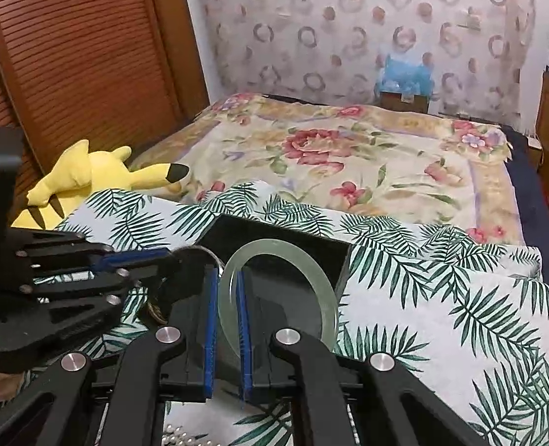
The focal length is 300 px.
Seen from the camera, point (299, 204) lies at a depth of 799 millimeters.
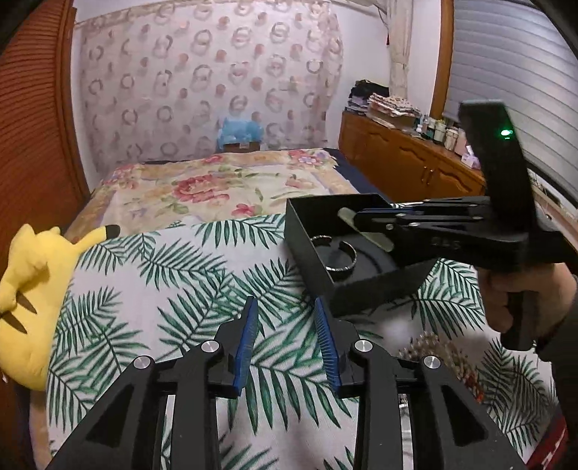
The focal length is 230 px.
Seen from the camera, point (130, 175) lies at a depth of 1014 millimeters.
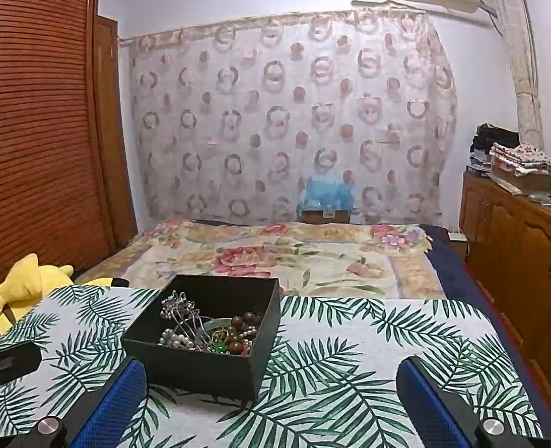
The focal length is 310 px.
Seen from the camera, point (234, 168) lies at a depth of 2186 millimeters.
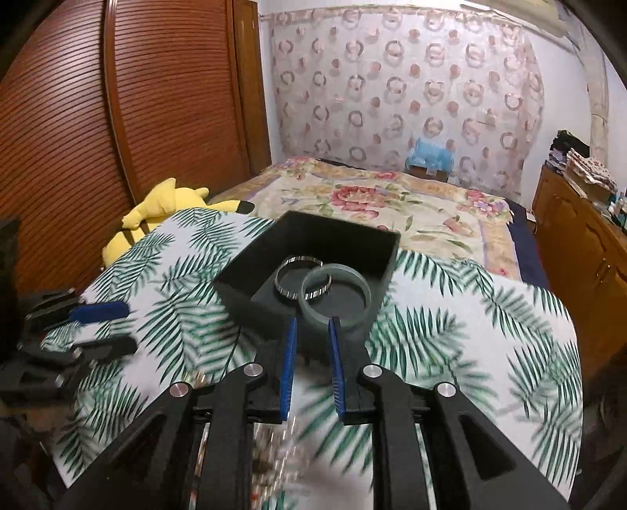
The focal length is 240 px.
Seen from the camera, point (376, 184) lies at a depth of 1168 millimeters.
